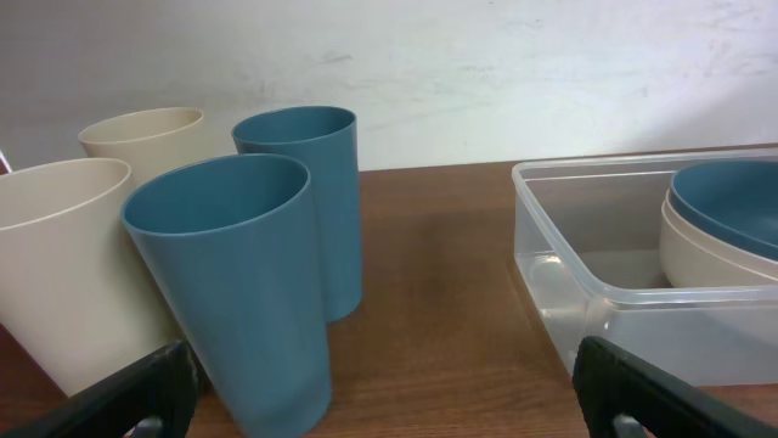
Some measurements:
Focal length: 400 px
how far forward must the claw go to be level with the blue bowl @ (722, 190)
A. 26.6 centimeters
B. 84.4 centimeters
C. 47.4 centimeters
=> A.
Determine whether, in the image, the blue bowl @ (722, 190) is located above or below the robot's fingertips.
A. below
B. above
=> B.
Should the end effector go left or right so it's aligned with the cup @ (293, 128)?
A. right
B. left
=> B.
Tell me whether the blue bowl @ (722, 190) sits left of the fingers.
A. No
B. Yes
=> A.
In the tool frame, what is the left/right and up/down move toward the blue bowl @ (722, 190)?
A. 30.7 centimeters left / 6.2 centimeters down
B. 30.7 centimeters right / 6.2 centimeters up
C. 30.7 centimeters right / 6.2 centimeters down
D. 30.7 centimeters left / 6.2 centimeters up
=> C.
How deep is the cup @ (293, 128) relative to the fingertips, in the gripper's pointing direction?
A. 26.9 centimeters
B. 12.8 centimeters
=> A.
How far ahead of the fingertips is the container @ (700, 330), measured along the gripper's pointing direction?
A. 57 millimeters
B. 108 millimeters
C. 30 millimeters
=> B.
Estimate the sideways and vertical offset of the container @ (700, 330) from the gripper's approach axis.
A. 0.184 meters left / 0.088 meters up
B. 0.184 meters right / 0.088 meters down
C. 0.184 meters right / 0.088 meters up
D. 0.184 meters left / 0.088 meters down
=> B.
